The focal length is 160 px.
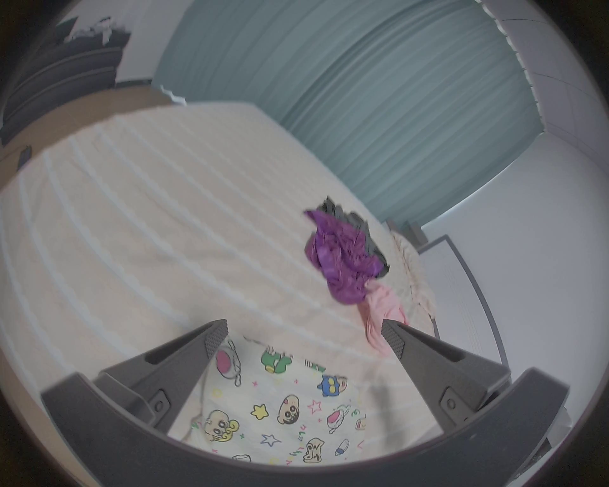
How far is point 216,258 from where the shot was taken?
0.866 feet

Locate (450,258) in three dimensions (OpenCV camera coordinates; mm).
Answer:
(1308, 133, 1154)

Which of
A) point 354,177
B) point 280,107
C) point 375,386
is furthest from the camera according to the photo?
point 354,177

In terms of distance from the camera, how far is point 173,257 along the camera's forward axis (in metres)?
0.212

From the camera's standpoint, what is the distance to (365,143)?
46.61 inches

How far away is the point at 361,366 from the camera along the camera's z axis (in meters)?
0.341

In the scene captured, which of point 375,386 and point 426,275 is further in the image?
point 426,275

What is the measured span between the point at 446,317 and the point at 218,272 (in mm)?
1493

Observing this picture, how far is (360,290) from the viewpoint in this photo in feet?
1.489

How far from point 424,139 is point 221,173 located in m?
1.576

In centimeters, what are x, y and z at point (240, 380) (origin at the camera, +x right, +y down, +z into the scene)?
(-7.9, 17.2, 16.2)

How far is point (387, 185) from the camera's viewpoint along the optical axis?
55.56 inches

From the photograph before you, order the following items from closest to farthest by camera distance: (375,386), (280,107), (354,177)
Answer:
1. (375,386)
2. (280,107)
3. (354,177)

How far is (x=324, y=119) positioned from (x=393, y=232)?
1.156m

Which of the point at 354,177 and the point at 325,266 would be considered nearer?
the point at 325,266

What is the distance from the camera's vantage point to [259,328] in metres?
0.249

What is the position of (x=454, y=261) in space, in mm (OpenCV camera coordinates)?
(1312, 158, 1114)

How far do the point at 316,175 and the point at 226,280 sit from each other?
0.755m

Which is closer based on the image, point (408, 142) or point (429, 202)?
point (408, 142)

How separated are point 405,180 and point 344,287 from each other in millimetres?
1448

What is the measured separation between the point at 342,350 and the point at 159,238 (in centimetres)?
42.6

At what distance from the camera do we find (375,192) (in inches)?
58.37

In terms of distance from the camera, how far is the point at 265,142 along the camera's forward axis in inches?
25.64
